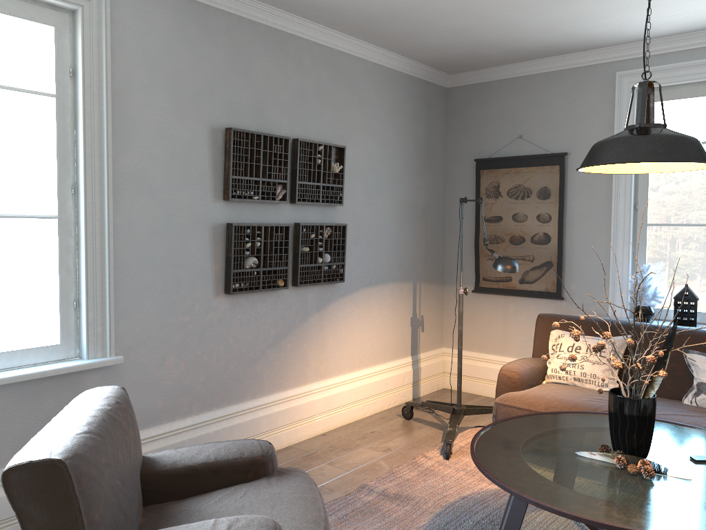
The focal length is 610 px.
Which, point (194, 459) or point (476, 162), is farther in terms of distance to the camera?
point (476, 162)

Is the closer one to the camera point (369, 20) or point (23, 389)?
point (23, 389)

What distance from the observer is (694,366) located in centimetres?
349

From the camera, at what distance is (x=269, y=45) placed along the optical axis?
12.3ft

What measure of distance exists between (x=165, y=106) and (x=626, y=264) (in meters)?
3.33

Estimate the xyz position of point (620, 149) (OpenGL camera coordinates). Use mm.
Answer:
(994, 415, -2276)

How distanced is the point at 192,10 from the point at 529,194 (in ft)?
9.44

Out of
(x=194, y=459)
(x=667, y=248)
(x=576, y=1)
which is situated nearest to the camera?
(x=194, y=459)

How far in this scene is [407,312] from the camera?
16.5 feet

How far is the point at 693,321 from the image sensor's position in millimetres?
4203

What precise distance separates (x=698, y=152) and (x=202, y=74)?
2.48 metres

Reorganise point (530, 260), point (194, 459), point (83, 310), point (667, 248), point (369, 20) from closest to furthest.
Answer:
point (194, 459) < point (83, 310) < point (369, 20) < point (667, 248) < point (530, 260)

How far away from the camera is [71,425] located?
6.28ft

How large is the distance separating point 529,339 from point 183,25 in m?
3.46

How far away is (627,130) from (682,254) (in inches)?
91.0

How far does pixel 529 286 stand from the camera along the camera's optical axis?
4912 mm

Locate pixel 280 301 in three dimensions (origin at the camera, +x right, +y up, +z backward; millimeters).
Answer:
(-463, -262, -3927)

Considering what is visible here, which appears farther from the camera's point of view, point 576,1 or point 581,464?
point 576,1

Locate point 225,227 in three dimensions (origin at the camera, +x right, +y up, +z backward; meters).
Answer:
(-0.74, 0.20, -3.56)

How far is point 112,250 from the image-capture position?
2986mm

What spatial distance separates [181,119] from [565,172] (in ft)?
9.64

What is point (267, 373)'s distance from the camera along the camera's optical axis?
12.7ft

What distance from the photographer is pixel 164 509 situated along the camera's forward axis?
7.42 ft
